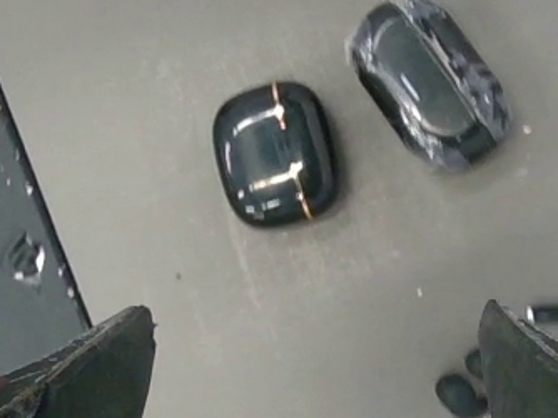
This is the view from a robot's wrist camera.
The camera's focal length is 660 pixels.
the depth at the surface at (410, 249)? -> 24.7 centimeters.
Need depth of the surface at (214, 351) from the camera. -> 26.4 centimeters.
whats closer to the camera the surface at (421, 22) or the surface at (191, 363) -> The surface at (421, 22).
